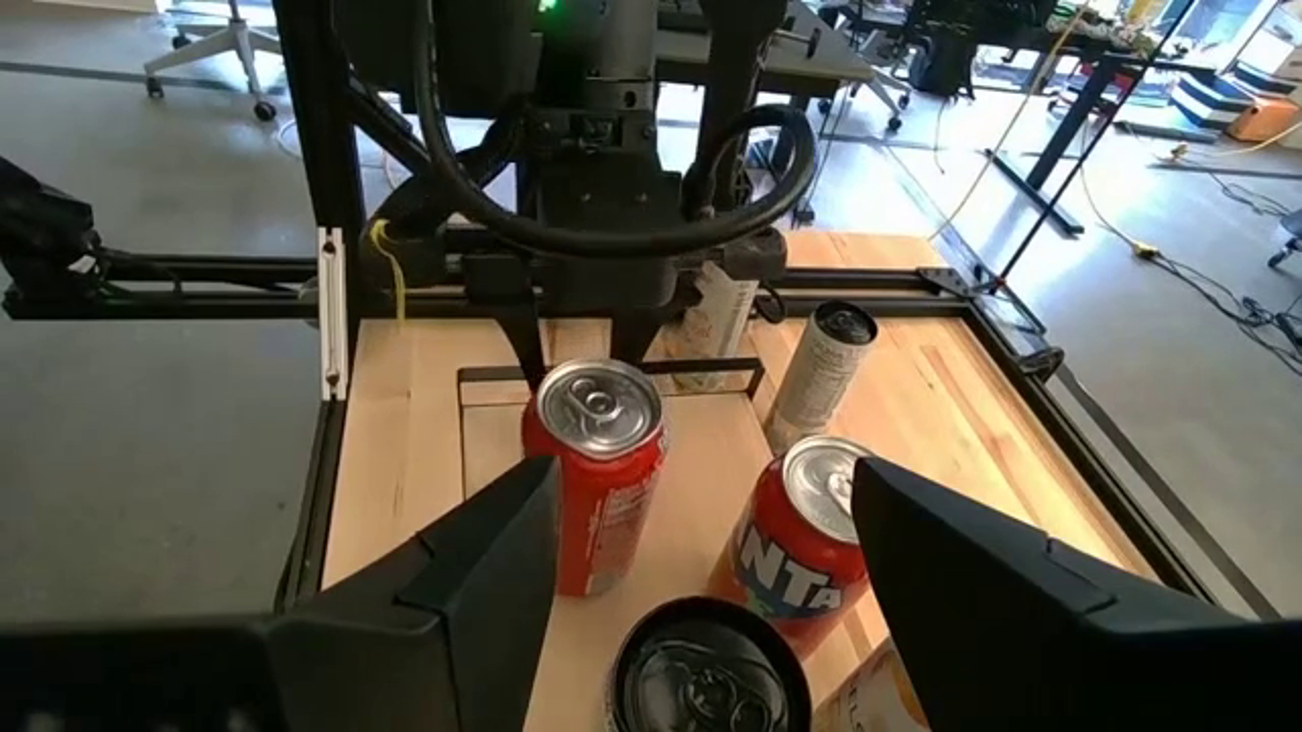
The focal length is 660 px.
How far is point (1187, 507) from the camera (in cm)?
197.5
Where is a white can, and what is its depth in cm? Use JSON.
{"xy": [875, 680], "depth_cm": 22.1}
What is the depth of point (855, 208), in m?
2.890
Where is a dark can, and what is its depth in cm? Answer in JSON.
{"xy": [706, 674], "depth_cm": 17.6}
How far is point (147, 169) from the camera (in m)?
2.148
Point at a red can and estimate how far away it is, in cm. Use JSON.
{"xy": [595, 413], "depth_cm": 27.6}
